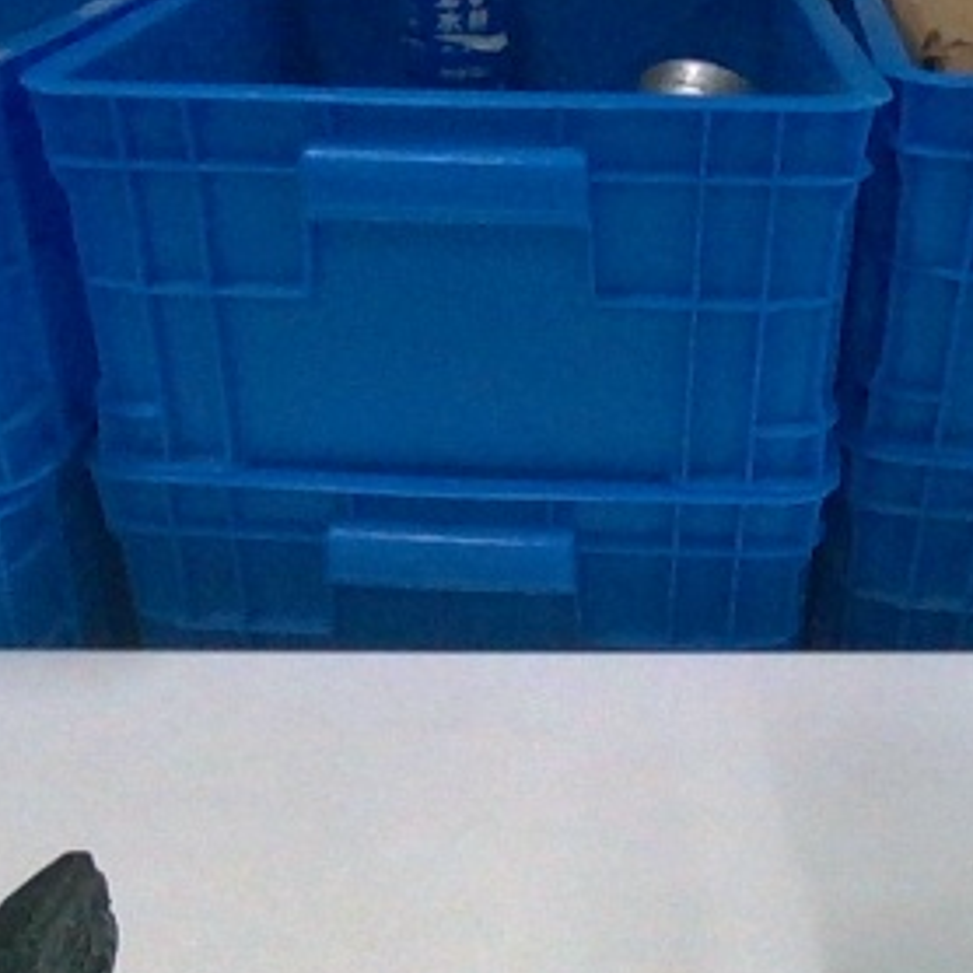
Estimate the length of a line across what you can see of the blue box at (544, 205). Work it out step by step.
Physical span: about 28.9 cm
Edge pixels: (71, 192), (848, 214)
Span in pixels = sqrt((848 - 71)^2 + (214 - 192)^2) = 777 px
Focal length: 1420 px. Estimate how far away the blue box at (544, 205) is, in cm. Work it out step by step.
Depth = focal length * physical span / span in pixels = 1420 * 28.9 / 777 = 52.8 cm
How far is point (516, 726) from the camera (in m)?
0.53
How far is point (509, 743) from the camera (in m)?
0.52
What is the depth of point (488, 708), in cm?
53.8
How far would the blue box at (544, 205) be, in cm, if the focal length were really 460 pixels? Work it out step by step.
Depth = focal length * physical span / span in pixels = 460 * 28.9 / 777 = 17.1 cm
